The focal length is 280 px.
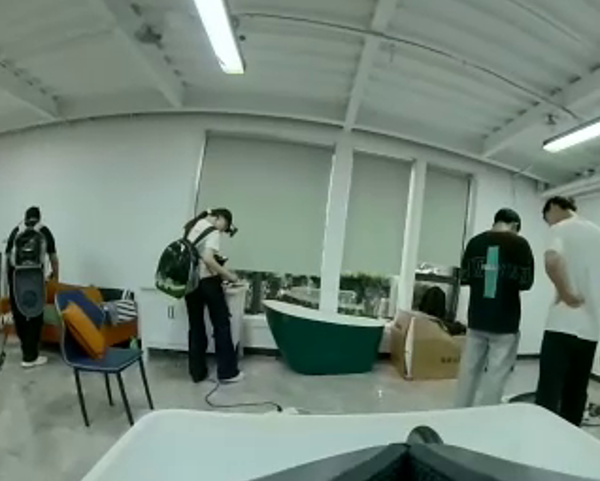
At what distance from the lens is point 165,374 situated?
7.657 feet

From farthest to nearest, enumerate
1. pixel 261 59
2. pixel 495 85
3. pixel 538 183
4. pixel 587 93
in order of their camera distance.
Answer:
1. pixel 538 183
2. pixel 261 59
3. pixel 495 85
4. pixel 587 93

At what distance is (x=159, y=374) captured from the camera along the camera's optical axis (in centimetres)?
231.5

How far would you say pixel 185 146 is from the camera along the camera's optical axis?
3.301 meters

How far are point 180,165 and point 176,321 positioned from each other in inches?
65.25

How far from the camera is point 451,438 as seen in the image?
0.712m

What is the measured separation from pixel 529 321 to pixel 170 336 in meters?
4.235

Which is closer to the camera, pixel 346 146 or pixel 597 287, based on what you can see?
pixel 597 287

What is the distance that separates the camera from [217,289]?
2.331m

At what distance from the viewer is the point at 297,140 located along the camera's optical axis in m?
3.325

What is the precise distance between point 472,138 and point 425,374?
279.1cm

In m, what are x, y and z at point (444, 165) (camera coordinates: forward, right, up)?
(3.222, 1.676, 0.997)

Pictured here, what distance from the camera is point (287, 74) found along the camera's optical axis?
269.4 cm

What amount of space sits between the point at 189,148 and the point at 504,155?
11.996ft

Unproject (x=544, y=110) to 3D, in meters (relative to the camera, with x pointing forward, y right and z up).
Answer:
(1.926, 2.016, 1.328)

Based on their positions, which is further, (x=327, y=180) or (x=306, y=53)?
(x=327, y=180)

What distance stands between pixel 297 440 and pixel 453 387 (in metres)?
2.006

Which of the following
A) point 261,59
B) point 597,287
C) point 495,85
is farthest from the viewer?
point 261,59

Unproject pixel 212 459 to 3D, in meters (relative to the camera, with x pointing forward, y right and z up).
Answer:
(0.725, -0.309, -0.618)

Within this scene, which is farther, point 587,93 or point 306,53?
point 306,53

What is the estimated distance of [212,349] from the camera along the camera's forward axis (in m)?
2.619

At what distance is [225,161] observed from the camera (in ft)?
11.071

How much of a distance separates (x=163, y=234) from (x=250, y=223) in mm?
935
